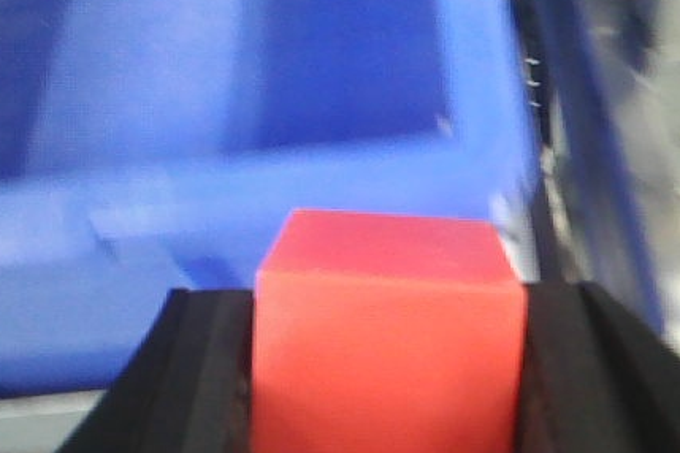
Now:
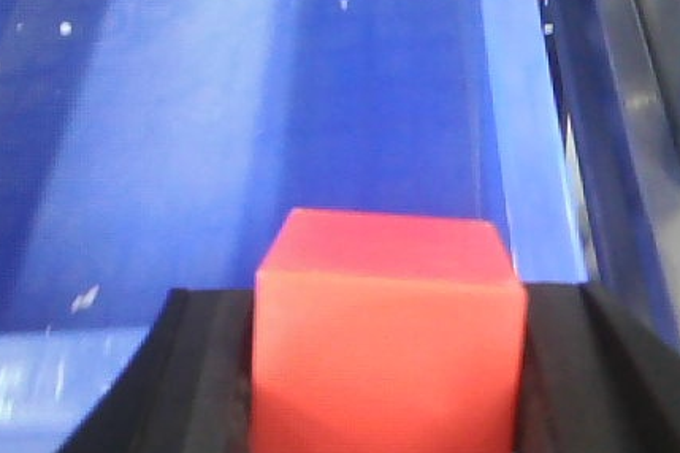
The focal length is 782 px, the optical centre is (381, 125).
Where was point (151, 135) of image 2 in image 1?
[135, 56]
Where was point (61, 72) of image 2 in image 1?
[45, 3]
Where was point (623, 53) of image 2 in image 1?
out of view
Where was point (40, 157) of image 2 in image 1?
[31, 83]
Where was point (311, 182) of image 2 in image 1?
[290, 90]
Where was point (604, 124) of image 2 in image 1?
[568, 24]
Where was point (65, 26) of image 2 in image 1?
out of view
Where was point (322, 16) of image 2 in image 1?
out of view
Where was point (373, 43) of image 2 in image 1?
out of view
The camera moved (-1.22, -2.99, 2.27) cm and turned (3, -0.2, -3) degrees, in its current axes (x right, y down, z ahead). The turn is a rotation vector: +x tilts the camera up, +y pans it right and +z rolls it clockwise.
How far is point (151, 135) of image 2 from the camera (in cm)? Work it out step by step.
In image 1: (135, 56)
Lens distortion: small
Without the rotation = (135, 56) rotated by (-3, 0.2, 3) degrees = (142, 85)
Parallax in y = 85 − 135 = -50 px
Pixels from centre = 85 − 125 = -40 px
Depth = (focal length × move down − pixels from centre × move ahead) ÷ parallax = (782 × (-2.99) − (-40) × 2.27) ÷ (-50) = (-2338.18 − (-90.8)) ÷ (-50) = -2247.38 ÷ (-50) = 44.9 cm
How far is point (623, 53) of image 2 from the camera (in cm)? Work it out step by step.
In image 1: out of view, so can't triangulate
Estimated depth ≈ 44.1 cm
